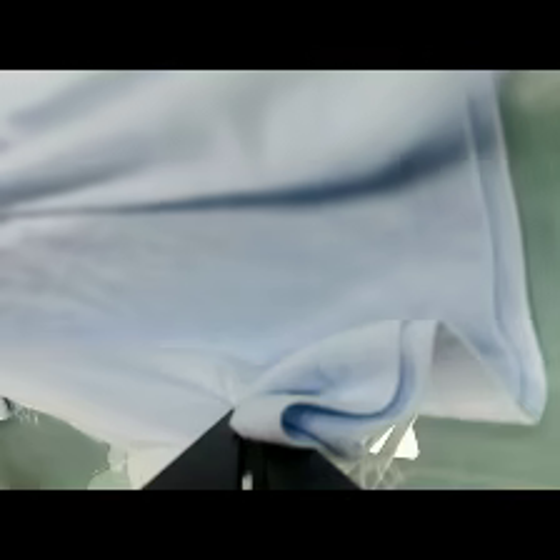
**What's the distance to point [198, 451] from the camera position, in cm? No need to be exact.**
15cm.

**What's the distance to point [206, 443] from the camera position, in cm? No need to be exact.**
16cm, roughly.

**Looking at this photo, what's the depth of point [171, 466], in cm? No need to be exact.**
Its depth is about 14cm.

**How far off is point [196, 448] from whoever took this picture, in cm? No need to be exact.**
Depth: 16cm.

